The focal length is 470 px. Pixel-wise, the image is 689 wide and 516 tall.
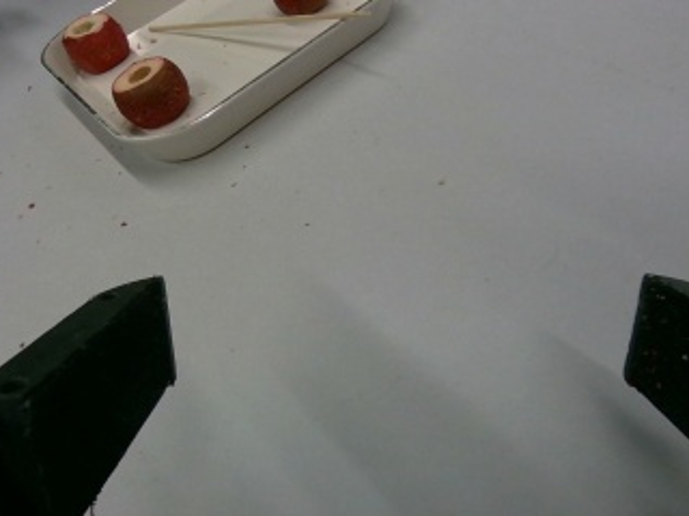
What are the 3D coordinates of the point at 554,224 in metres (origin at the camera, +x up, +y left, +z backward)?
(0.010, -0.061, -0.135)

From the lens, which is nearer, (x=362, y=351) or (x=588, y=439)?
(x=588, y=439)

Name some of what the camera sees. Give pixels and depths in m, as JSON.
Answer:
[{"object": "white desk", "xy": [459, 235], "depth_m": 0.141}, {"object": "thin wooden skewer", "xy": [255, 22], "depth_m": 0.244}, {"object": "shallow white tray", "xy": [255, 91], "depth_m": 0.185}]

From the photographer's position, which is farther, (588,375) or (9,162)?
(9,162)

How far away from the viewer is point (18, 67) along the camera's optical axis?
0.291 meters

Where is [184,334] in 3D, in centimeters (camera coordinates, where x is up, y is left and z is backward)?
(-2.3, 4.9, -14.3)

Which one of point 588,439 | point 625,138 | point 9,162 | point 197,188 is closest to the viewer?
point 588,439

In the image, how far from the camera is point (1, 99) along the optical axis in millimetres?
269

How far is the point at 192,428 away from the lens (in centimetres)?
12.4

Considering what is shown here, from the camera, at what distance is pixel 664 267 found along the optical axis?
11.9cm

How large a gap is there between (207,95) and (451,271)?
0.145 m

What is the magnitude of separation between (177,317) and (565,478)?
11.4 cm

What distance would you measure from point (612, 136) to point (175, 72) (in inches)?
6.78

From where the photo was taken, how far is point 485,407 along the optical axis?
4.33 inches

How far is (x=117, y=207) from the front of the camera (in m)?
0.187

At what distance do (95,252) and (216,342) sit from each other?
0.230ft

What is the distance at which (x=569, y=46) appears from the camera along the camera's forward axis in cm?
18.1

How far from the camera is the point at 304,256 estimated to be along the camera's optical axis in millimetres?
150
